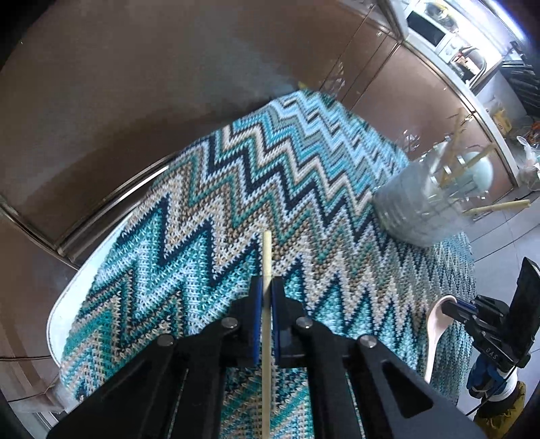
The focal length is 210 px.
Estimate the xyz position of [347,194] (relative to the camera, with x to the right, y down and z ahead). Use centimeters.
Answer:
(9.7, -4.0, 23.4)

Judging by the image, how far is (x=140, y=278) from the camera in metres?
0.124

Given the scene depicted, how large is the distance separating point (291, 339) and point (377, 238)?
193 millimetres

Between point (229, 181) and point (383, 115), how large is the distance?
39.50 inches

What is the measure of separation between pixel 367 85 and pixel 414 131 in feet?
1.047

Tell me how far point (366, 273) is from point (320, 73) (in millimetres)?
386

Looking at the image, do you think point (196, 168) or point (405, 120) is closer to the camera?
point (196, 168)

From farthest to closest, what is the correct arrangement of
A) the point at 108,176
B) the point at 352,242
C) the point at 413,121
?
the point at 413,121 > the point at 352,242 > the point at 108,176

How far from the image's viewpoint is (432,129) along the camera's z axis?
666 mm

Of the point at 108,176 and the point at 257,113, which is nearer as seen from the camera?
the point at 108,176

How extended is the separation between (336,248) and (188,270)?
0.136m

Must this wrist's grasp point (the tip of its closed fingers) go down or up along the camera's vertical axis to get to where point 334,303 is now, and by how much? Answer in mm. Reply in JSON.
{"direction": "down", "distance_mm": 32}

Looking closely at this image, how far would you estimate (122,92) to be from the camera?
10.1 centimetres

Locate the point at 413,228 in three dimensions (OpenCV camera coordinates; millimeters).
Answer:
(179, 1, 207)

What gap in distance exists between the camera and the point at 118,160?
0.496 ft

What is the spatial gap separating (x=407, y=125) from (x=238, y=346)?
3.634ft

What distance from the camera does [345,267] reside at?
187mm

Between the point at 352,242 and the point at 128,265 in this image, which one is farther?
the point at 352,242

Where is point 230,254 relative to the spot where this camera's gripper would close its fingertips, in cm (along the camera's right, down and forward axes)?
(-2.8, -1.4, 2.6)

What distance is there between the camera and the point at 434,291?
0.224 m

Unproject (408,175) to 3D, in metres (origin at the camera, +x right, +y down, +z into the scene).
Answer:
(0.160, -0.059, 0.190)

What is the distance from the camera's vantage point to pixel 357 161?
0.916ft

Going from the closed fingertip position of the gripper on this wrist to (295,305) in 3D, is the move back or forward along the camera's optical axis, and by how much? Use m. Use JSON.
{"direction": "back", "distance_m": 0.036}

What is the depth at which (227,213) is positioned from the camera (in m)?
0.170

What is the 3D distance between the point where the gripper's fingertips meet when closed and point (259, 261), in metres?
0.033

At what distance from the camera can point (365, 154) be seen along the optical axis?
11.71 inches

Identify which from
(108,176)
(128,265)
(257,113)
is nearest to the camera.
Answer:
(128,265)
